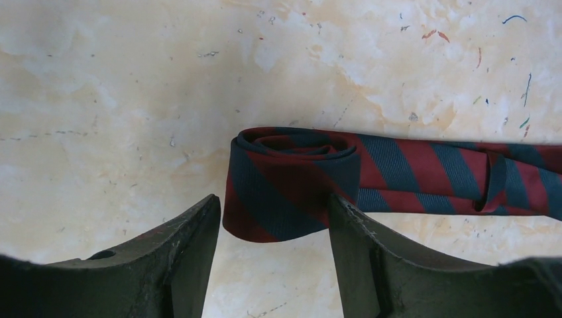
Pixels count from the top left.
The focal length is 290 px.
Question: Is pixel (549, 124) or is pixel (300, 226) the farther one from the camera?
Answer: Given pixel (549, 124) and pixel (300, 226), the farther one from the lens is pixel (549, 124).

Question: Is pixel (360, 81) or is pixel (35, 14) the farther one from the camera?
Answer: Given pixel (360, 81) and pixel (35, 14), the farther one from the lens is pixel (360, 81).

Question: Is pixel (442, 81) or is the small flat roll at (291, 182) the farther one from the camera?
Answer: Given pixel (442, 81) and the small flat roll at (291, 182), the farther one from the lens is pixel (442, 81).

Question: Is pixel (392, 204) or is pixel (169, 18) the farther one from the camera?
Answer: Given pixel (392, 204) and pixel (169, 18), the farther one from the lens is pixel (392, 204).

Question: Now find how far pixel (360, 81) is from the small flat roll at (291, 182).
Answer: The segment joining the small flat roll at (291, 182) and pixel (360, 81) has a length of 3.5 inches.

